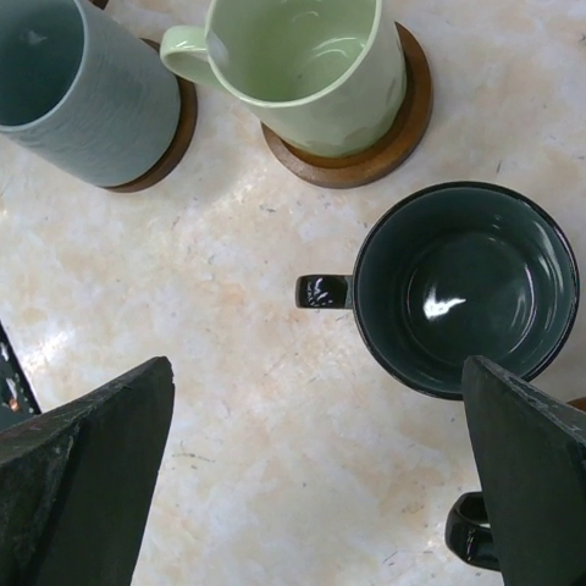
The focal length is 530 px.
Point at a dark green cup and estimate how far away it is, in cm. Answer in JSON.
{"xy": [458, 292], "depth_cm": 29.5}
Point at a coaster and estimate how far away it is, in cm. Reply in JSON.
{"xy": [358, 170], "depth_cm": 31.8}
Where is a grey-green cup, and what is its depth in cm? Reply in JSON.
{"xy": [62, 57], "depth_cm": 33.1}
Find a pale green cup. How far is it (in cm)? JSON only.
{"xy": [299, 55], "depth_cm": 32.2}
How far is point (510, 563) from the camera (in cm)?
11.3
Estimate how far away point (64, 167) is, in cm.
33.4
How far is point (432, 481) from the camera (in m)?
0.307
